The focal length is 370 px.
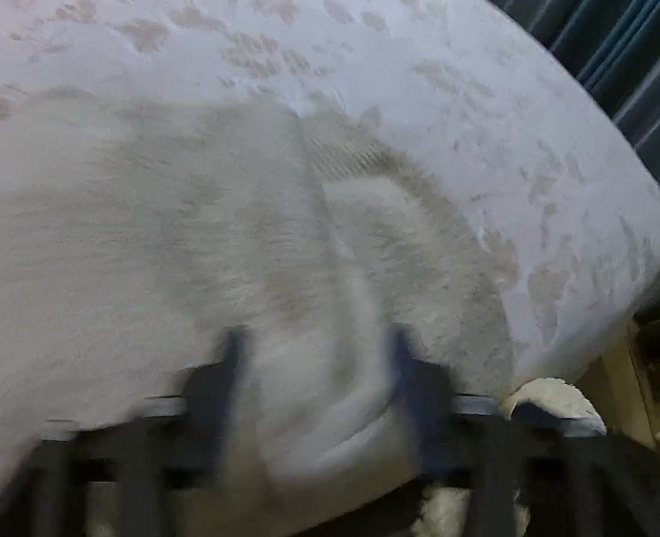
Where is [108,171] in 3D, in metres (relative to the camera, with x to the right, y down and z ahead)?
(-0.161, -0.068, 0.226)

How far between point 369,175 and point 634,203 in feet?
1.868

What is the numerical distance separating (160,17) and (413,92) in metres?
0.337

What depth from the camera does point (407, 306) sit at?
0.242m

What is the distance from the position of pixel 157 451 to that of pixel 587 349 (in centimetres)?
40.2

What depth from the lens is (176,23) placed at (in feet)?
1.157

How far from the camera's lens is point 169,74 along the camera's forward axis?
0.985 feet

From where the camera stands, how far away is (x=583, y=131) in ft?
1.865

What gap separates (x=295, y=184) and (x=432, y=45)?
429 mm

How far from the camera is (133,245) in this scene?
209 mm

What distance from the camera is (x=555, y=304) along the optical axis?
0.986ft

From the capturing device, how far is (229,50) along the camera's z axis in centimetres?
34.5

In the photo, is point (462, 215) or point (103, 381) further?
point (462, 215)

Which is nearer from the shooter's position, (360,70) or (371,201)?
(371,201)

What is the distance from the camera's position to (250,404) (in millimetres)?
191

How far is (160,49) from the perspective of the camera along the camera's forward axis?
0.319 meters

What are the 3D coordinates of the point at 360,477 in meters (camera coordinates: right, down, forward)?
(0.018, 0.123, 0.192)

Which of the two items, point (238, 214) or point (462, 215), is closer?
point (238, 214)

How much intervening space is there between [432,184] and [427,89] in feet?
0.599

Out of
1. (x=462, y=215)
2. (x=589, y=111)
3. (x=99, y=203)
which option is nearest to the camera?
(x=99, y=203)

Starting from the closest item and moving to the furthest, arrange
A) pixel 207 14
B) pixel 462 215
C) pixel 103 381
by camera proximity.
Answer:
pixel 103 381
pixel 462 215
pixel 207 14

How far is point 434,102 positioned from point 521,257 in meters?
0.218

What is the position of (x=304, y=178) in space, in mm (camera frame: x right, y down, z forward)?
(-19, -69, 279)
